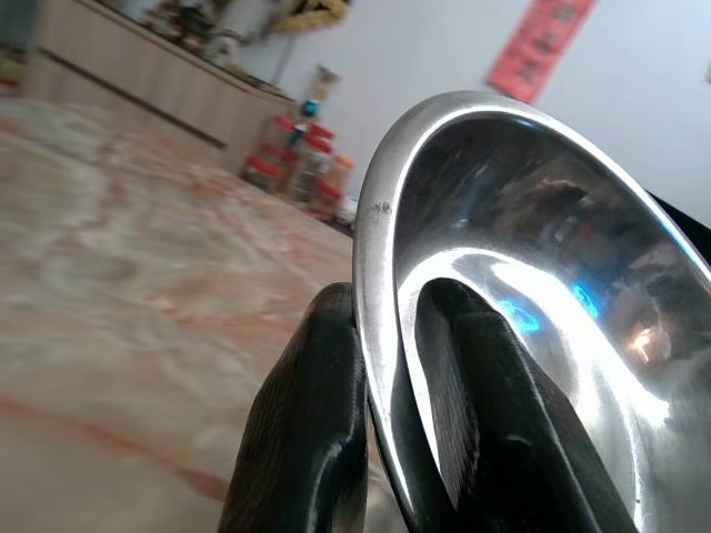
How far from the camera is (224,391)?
1.182 ft

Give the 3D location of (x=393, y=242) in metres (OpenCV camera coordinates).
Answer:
(0.006, -0.005, 0.087)

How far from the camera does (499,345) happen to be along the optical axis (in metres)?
0.070

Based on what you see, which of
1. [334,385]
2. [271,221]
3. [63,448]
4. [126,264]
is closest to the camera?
[334,385]

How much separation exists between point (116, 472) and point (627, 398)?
0.264m

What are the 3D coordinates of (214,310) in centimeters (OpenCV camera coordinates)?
(-14.8, 4.3, 45.6)

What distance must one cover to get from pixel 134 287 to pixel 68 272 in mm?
55

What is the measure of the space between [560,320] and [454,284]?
0.328 ft

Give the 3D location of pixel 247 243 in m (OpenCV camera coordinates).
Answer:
(-0.166, -0.035, 0.659)

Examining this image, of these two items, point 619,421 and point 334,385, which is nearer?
point 334,385

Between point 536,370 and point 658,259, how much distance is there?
0.133 m

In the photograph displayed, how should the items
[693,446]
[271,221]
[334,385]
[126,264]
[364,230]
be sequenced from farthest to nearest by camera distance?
[271,221] → [126,264] → [693,446] → [364,230] → [334,385]

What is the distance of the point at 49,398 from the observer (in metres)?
0.276

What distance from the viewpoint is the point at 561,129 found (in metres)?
0.150

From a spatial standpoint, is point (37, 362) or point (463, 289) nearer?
point (463, 289)

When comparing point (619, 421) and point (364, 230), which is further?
point (619, 421)

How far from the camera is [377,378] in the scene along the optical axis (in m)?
0.070

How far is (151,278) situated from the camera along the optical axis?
45.0cm

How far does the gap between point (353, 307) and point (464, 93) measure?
3.24 inches

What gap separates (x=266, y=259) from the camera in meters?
0.643

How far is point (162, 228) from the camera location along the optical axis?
1.848 ft

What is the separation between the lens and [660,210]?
16.7 cm

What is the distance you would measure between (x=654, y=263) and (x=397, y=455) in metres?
0.150
